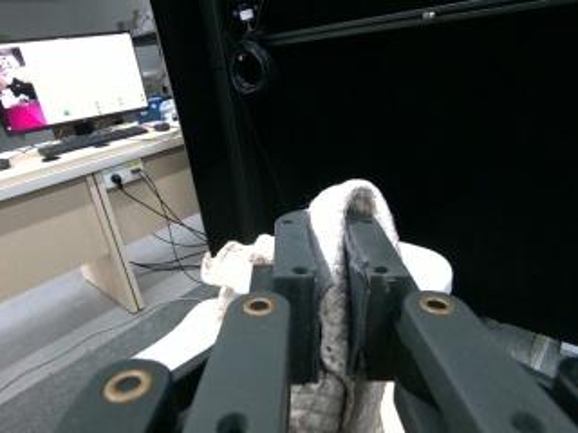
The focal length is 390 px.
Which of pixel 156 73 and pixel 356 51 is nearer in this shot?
pixel 356 51

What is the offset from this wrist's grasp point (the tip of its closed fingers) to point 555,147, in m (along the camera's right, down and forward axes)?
(0.641, -0.178, 0.833)

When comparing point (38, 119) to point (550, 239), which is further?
point (38, 119)

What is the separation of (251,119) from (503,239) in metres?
0.95

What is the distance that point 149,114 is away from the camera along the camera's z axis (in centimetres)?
199.1

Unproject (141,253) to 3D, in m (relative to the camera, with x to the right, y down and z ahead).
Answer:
(-0.849, 0.214, 2.262)

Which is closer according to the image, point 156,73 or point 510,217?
point 510,217

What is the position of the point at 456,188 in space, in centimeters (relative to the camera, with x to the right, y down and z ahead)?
(48.7, -8.2, 113.6)

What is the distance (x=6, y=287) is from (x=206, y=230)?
2.446 feet

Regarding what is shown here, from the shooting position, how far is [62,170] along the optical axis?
4.666 feet

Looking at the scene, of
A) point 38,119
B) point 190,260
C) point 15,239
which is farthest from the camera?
point 190,260

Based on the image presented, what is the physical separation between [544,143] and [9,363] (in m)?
2.05

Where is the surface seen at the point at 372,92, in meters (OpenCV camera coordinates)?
(0.252, -0.372, 1.177)

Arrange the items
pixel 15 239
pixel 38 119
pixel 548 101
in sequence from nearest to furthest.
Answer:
1. pixel 548 101
2. pixel 15 239
3. pixel 38 119

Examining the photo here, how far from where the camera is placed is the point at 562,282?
1.07 meters

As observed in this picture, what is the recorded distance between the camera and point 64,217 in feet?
4.88

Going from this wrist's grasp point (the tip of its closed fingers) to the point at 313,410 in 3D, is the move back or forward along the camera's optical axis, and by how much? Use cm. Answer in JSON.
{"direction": "back", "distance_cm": 2.7}

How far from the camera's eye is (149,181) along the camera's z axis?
1672 millimetres

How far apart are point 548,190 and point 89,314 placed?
1.90m

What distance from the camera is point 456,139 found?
1083 mm

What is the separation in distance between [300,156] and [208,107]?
0.39 m

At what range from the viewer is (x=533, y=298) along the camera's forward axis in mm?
1135

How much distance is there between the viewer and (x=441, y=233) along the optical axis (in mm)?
1220

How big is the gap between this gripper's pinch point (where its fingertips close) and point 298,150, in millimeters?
1346

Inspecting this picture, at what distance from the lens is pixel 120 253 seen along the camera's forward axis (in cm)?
169.1

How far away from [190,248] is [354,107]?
1.36 metres

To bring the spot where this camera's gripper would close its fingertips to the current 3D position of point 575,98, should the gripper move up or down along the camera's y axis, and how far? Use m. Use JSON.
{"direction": "up", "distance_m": 0.278}
